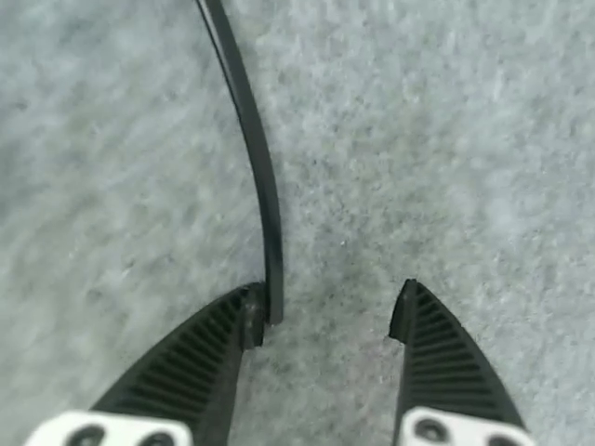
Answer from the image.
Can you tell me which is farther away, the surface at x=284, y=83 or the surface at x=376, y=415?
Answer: The surface at x=376, y=415
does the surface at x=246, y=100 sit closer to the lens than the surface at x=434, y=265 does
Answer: Yes
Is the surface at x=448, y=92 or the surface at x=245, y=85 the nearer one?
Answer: The surface at x=245, y=85
